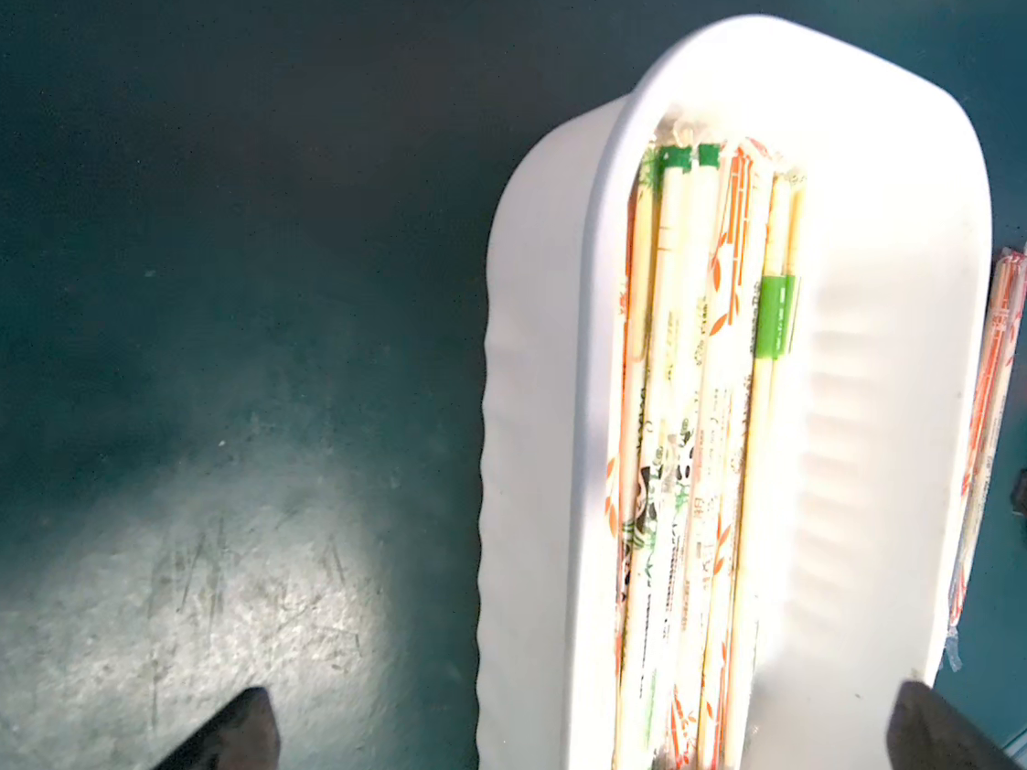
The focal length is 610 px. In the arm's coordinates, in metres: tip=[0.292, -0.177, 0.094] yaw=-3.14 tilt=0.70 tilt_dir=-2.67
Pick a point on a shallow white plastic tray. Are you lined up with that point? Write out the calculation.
Shallow white plastic tray: at (879, 136)
Where the gripper would land if lowered vertically: (402, 491)
Gap right in the picture ≈ 0.122 m
Gap up in the picture ≈ 0.085 m
Picture right, in the arm's axes = (cos(yaw), sin(yaw)) = (cos(-3.14), sin(-3.14)) = (-1.000, -0.002)
Picture up, in the arm's axes = (-sin(yaw), cos(yaw)) = (0.002, -1.000)
Move = gap right · picture right + gap up · picture up = 0.122 · (-1.000, -0.002) + 0.085 · (0.002, -1.000) = (-0.122, -0.085) m
New position = tip + move = (0.292, -0.177) + (-0.122, -0.085) = (0.170, -0.262) m
Distance to move = √((-0.122)² + (-0.085)²) = 0.149 m
Lined up (within 0.02 m)? 0.149 ≥ 0.02, so no
